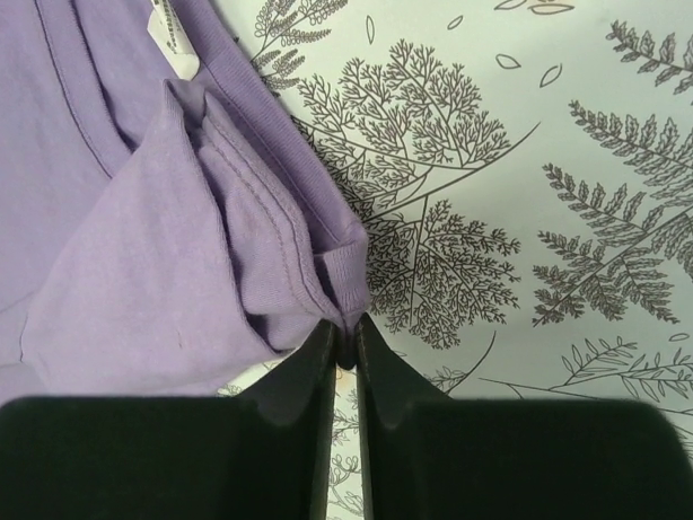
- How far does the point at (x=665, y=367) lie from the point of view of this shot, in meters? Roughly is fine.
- I'd estimate 0.14 m.
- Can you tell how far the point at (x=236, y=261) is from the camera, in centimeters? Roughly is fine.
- It's roughly 16 cm from the lens.
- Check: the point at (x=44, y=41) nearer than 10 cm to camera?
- No.
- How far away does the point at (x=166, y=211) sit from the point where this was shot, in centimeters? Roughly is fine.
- Looks like 16 cm.
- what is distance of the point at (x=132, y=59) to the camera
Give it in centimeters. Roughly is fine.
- Estimated at 17 cm.
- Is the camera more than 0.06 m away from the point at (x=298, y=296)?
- Yes.
